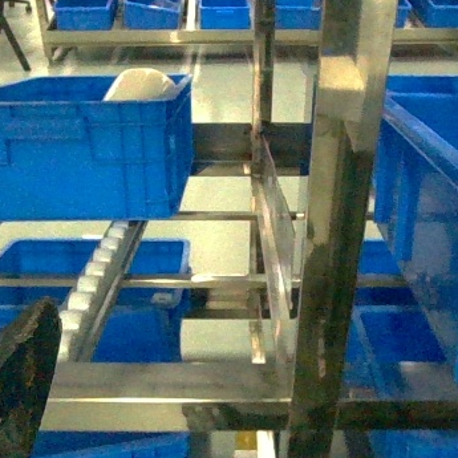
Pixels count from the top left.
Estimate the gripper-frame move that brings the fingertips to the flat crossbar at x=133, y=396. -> 9.2cm to the left, then 27.9cm down, then 20.7cm forward
